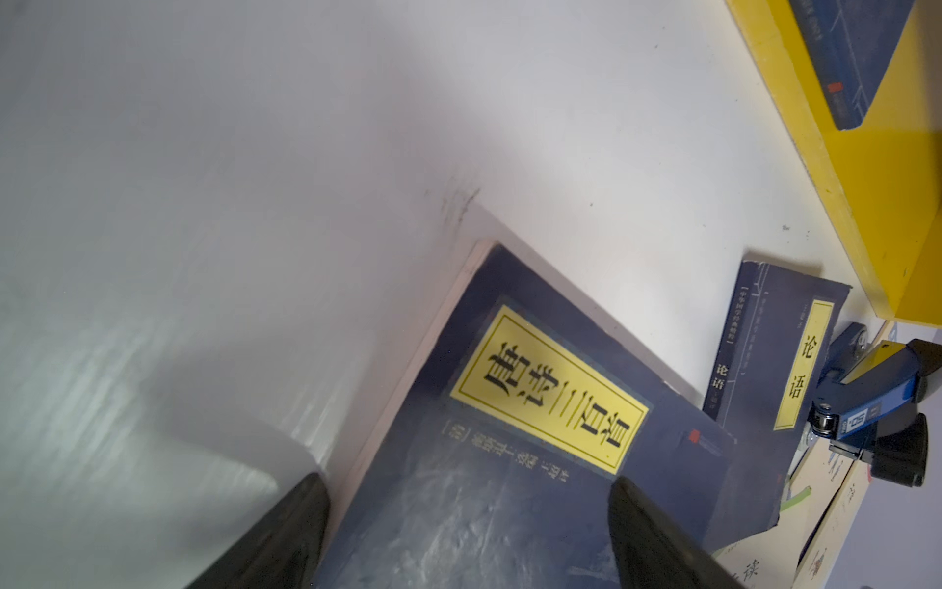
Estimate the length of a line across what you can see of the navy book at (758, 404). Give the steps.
Physical size ≈ 16.1 cm
Edges: (728, 512), (796, 272)
Size in pixels = √((796 - 728)² + (512 - 272)²) = 249 px
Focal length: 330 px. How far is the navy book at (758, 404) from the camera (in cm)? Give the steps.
Depth = focal length · physical size / size in pixels = 330 · 16.1 / 249 = 21.3 cm
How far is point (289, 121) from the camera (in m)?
0.077
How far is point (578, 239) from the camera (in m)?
0.125
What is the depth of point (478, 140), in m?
0.099
